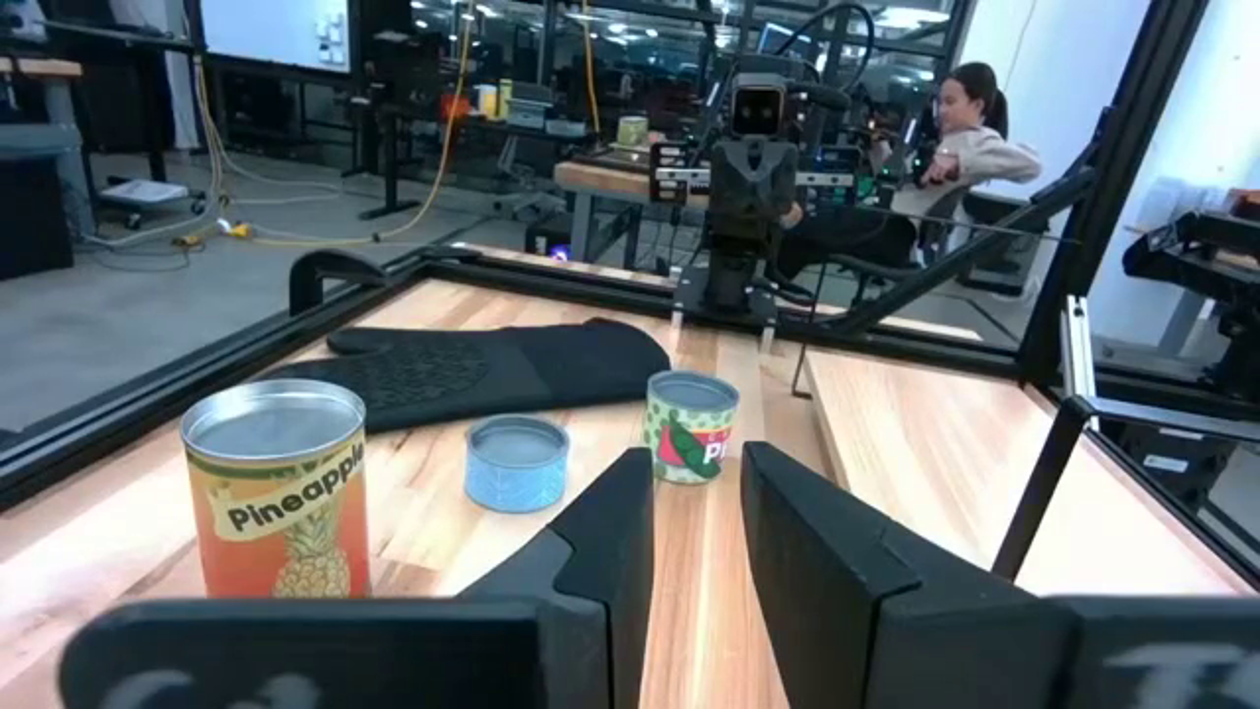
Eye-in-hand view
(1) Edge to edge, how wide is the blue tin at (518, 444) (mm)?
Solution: About 59 millimetres.
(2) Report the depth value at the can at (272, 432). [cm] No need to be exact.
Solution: About 26 centimetres.
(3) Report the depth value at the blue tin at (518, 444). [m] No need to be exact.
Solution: About 0.41 metres.
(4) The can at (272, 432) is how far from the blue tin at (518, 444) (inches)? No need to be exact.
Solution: About 7 inches.
